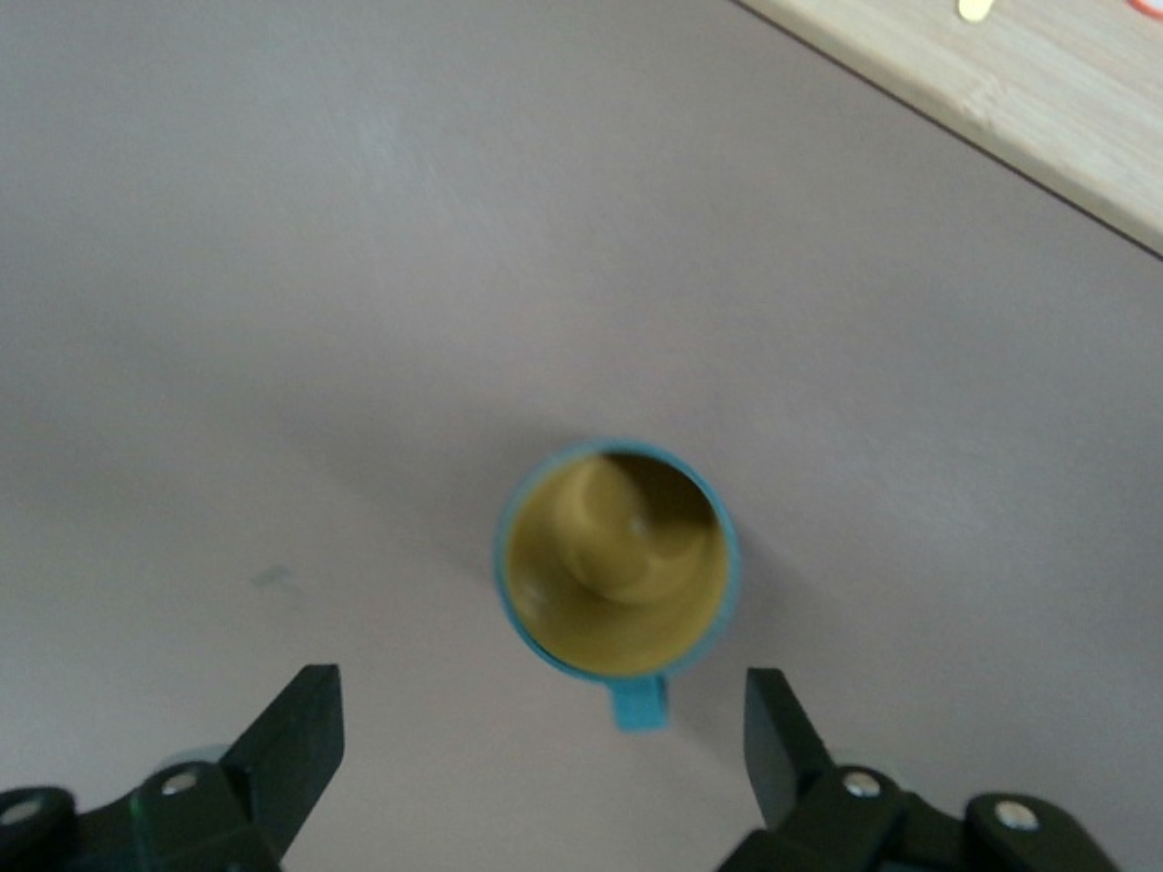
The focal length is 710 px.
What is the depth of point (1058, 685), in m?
0.309
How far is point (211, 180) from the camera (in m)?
0.361
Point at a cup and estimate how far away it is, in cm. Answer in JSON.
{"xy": [615, 549], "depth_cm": 33.2}
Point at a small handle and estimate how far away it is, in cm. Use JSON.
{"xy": [640, 698], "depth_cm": 24.7}
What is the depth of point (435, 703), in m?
0.345
